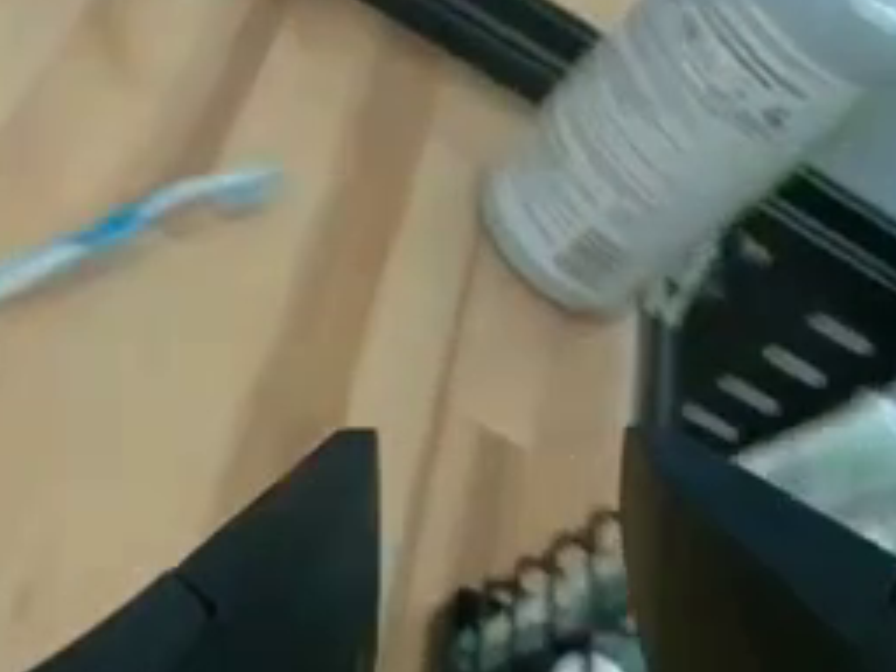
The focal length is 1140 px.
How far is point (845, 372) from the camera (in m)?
0.74
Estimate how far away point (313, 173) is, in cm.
53.5
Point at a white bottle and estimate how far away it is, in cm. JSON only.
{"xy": [803, 5], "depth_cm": 43.3}
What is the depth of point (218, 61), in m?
0.55
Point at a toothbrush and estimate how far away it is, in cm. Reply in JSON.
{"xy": [236, 190], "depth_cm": 49.3}
